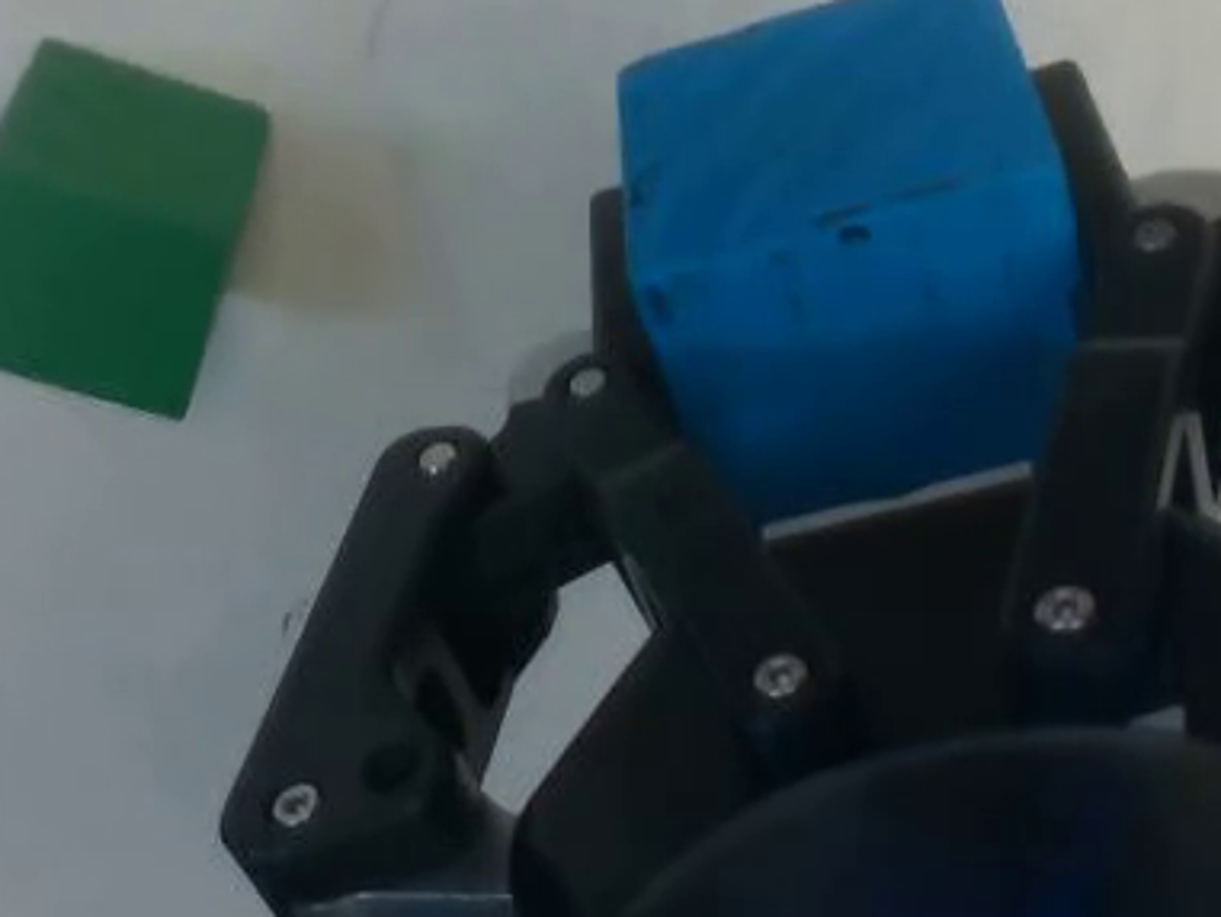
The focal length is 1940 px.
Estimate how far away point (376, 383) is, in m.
0.464
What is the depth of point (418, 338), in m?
0.455
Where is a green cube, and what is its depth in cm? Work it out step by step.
Location: (120, 171)
Endpoints: (55, 382), (149, 72)
Size in the image = √((149 - 55)² + (382 - 72)²) = 324 px
Physical size ≈ 6.8 cm
Distance from the camera = focal length · physical size / size in the image = 1940 · 6.8 / 324 = 40.7 cm
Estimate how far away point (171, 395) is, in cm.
40.6
